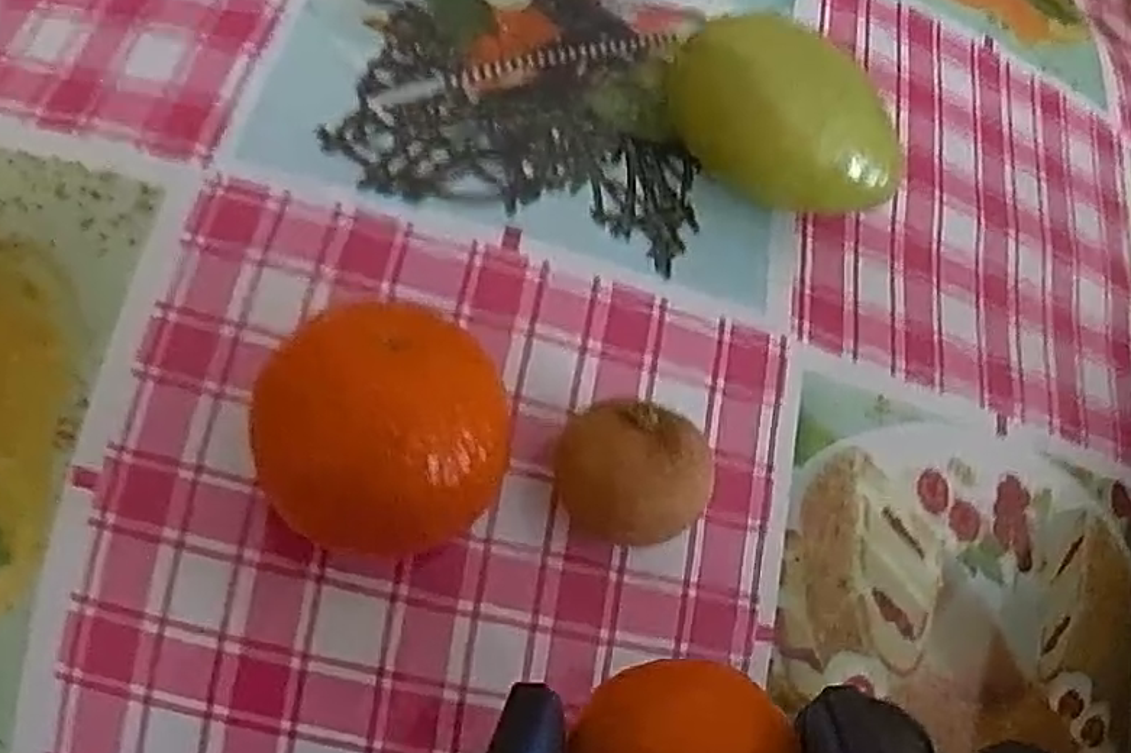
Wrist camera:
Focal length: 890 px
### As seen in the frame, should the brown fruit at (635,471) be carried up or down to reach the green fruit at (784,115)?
up

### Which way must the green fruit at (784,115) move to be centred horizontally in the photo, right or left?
left

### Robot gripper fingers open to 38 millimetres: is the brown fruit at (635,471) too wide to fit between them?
no

